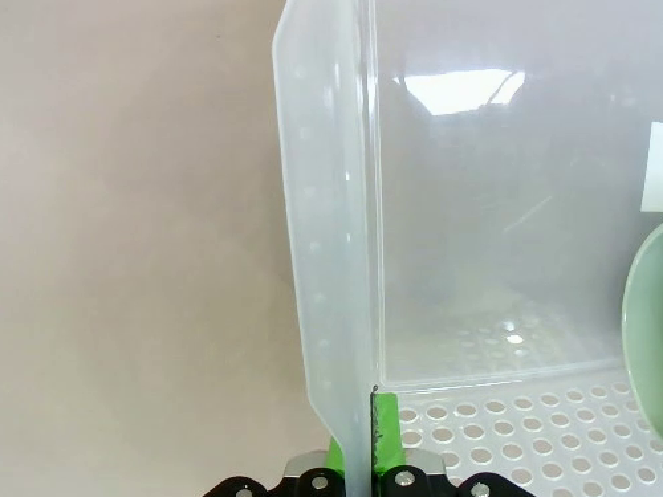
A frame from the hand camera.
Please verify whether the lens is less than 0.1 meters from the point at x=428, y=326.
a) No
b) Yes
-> a
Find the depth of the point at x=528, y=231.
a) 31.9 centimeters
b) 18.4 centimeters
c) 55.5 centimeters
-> b
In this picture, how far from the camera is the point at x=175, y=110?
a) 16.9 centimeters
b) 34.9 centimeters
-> a
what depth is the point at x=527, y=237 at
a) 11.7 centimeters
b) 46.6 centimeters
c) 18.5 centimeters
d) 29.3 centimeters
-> c
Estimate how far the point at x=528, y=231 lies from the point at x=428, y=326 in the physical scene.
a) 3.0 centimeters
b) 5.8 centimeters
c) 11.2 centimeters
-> b
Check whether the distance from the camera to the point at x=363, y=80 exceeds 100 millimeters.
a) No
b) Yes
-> b
